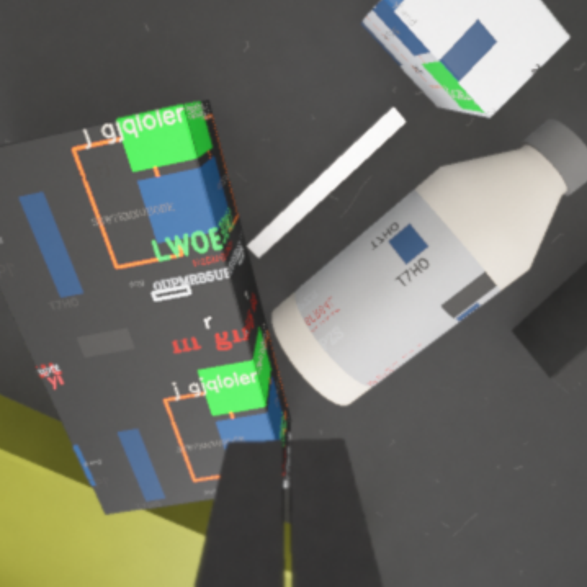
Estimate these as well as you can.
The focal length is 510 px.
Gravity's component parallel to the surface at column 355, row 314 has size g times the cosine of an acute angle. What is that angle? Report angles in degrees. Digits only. 63
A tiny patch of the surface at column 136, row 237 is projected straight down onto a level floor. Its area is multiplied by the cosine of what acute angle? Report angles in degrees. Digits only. 0
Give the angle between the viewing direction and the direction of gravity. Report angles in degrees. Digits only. 23
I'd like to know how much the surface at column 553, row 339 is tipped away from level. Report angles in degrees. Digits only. 90
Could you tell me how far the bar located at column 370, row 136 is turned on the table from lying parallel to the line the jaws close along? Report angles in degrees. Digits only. 44
